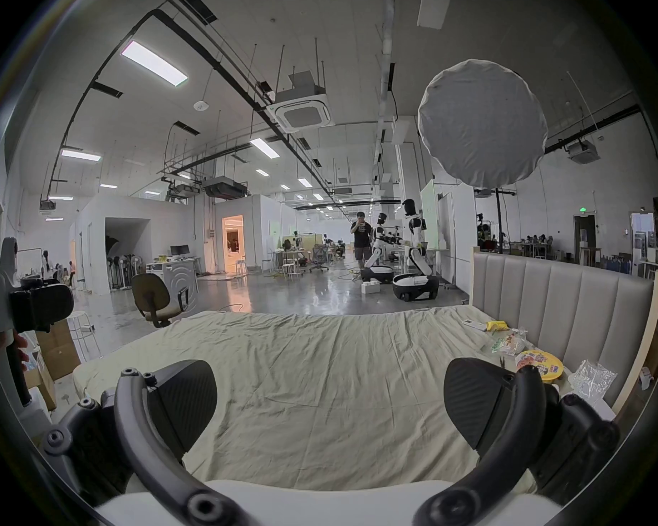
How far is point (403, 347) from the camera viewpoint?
0.776 m

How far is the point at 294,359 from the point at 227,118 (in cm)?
722.1

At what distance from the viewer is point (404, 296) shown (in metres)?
2.910

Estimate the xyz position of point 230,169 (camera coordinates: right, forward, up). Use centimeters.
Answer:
(-397.4, 705.5, 378.5)

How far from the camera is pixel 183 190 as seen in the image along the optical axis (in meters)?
6.180

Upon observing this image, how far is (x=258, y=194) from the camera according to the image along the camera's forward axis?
748.1cm

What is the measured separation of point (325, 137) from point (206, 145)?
4688 millimetres

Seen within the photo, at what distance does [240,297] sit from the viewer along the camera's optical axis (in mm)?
3966

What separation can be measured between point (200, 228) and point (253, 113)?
4779mm

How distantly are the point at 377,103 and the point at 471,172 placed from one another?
578.7 centimetres

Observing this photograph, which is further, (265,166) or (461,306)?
(265,166)

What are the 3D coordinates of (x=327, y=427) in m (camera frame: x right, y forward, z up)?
(-0.005, 0.398, -0.412)

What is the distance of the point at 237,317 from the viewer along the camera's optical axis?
1.243m

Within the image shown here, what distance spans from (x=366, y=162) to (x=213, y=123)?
20.816 ft

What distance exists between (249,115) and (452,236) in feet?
21.444

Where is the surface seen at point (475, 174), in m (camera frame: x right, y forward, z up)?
(0.953, 1.016, 0.581)

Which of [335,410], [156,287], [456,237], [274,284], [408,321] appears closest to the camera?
[335,410]

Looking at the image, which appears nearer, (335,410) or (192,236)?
(335,410)

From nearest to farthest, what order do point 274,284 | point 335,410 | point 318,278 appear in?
point 335,410 < point 274,284 < point 318,278

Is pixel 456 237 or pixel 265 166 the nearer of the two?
pixel 456 237

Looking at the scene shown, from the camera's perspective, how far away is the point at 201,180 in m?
6.675

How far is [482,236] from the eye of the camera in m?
3.910

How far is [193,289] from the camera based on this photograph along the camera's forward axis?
257.6cm
